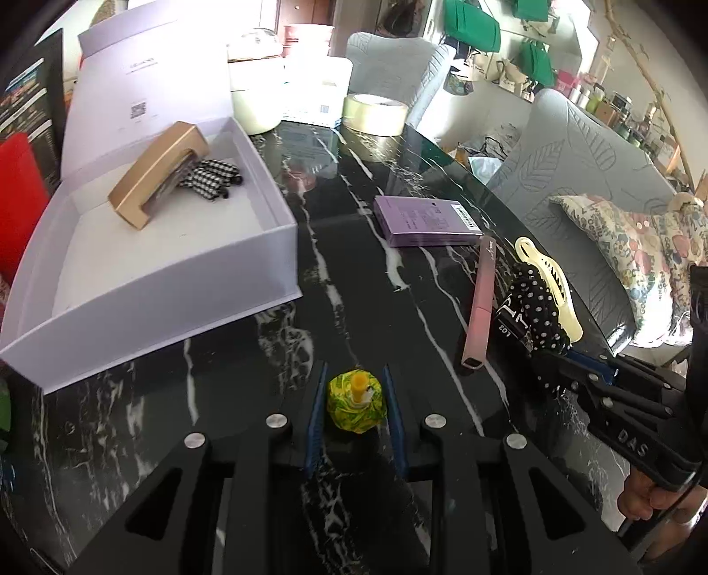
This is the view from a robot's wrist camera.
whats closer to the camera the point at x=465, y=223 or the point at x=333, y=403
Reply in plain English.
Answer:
Depth-wise, of the point at x=465, y=223 and the point at x=333, y=403, the nearer is the point at x=333, y=403.
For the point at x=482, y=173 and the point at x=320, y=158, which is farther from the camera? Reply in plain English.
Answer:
For the point at x=482, y=173 versus the point at x=320, y=158, the deeper object is the point at x=482, y=173.
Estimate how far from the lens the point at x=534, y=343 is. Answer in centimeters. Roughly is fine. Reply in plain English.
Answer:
Measured from the camera, the point at x=534, y=343 is 16 centimetres away.
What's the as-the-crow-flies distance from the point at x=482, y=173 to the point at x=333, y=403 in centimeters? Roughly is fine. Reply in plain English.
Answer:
The vector from the point at x=482, y=173 to the point at x=333, y=403 has a length of 178 centimetres.
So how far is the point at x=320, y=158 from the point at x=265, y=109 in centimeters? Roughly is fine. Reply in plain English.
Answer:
Between the point at x=320, y=158 and the point at x=265, y=109, the distance is 12 centimetres.
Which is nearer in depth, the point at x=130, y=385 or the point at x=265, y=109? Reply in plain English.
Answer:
Looking at the point at x=130, y=385 and the point at x=265, y=109, what sits nearer the lens is the point at x=130, y=385.
